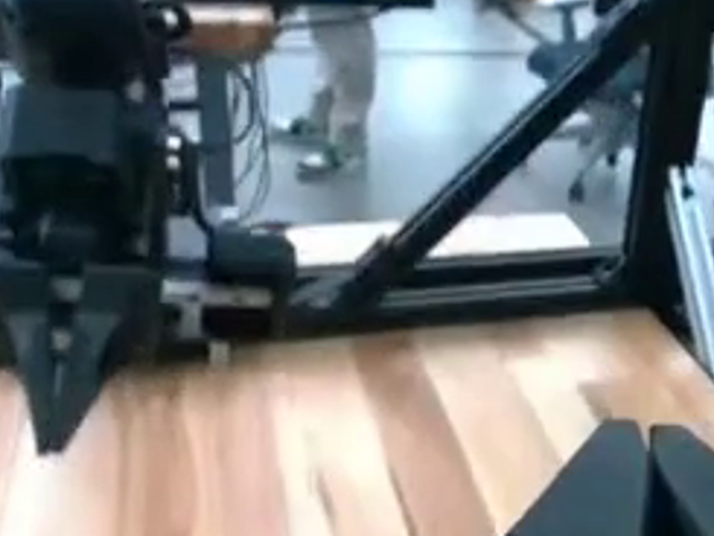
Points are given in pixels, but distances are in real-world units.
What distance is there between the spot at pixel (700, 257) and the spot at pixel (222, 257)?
~13.7 inches
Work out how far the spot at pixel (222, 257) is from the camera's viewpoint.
~17.8 inches
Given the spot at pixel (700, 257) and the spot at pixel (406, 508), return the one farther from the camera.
The spot at pixel (700, 257)
